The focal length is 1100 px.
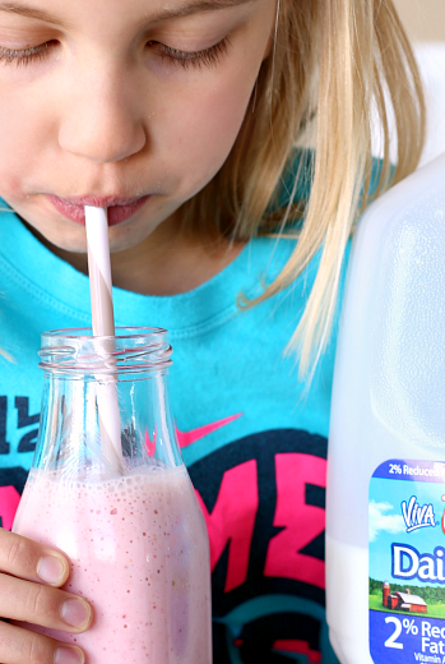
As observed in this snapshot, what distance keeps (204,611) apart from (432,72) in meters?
1.45

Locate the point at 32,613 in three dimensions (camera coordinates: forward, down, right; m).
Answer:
(0.50, 0.13, -0.09)

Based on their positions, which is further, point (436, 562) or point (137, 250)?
point (137, 250)

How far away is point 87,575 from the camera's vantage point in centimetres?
51

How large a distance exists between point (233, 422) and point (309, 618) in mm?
162

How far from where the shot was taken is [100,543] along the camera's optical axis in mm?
511

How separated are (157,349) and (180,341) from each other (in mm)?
274

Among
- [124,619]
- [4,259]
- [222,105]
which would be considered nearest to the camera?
[124,619]

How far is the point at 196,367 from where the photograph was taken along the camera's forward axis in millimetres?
808

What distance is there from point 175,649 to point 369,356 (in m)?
0.19

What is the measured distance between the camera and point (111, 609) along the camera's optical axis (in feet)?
1.67

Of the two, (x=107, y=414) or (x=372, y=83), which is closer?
(x=107, y=414)

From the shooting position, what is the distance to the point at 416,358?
1.88ft

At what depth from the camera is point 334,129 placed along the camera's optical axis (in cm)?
76

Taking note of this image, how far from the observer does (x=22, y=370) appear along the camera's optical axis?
77 cm

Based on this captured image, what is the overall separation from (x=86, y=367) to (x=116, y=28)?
0.17m

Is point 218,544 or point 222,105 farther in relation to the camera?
point 218,544

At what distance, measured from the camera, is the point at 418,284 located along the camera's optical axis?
22.7 inches

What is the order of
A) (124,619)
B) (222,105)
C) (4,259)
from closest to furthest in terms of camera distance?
(124,619), (222,105), (4,259)

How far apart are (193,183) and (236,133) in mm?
45

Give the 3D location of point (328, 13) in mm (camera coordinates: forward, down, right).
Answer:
(745, -218, 73)

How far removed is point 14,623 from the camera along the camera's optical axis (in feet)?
1.76

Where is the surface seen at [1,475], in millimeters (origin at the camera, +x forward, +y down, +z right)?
(753, 98, -151)
